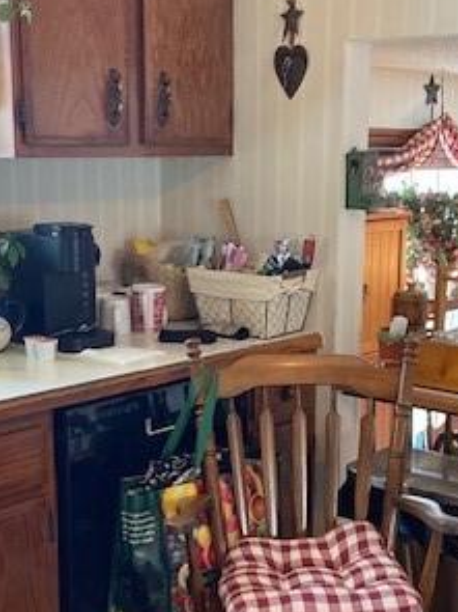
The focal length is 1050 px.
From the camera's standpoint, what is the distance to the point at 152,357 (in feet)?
8.39

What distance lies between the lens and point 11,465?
222cm

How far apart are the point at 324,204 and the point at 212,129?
0.40 meters

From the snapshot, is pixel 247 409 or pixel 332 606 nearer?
pixel 332 606

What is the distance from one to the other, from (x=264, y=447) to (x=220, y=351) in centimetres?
41

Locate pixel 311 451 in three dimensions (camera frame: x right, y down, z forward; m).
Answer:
(0.24, 0.41, 2.99)

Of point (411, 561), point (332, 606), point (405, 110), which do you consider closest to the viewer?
point (332, 606)

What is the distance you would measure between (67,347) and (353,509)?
0.81m

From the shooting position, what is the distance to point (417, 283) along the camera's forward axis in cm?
538

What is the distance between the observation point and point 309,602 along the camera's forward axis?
2024 mm

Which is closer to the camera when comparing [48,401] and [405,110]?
[48,401]

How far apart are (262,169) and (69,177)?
0.56 meters

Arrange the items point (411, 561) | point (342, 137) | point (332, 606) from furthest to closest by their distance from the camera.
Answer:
1. point (342, 137)
2. point (411, 561)
3. point (332, 606)

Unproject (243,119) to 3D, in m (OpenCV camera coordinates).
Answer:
(0.04, -0.55, 3.14)

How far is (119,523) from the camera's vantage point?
2418 millimetres

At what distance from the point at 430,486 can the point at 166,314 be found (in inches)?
37.6

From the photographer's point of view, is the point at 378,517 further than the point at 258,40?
No

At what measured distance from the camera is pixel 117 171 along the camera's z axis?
126 inches

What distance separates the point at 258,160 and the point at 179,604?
1.35 m

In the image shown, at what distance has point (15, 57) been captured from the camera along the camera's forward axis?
100 inches

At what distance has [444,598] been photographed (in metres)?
2.43

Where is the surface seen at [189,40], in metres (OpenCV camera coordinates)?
(-0.11, -0.74, 2.99)

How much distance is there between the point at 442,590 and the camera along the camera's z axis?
2.43 metres
